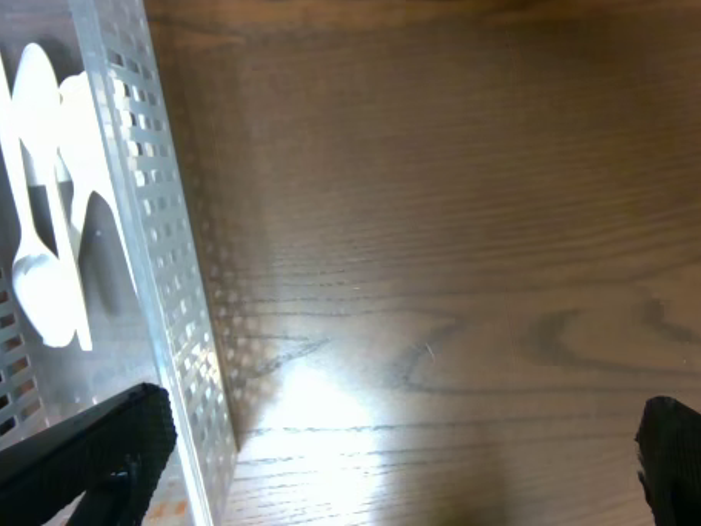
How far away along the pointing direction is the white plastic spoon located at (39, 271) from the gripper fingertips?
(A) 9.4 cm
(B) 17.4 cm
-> B
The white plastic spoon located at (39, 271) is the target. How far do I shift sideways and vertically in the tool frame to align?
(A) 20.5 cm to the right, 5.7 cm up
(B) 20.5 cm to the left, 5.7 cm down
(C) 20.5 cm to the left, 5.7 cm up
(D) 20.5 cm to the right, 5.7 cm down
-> B
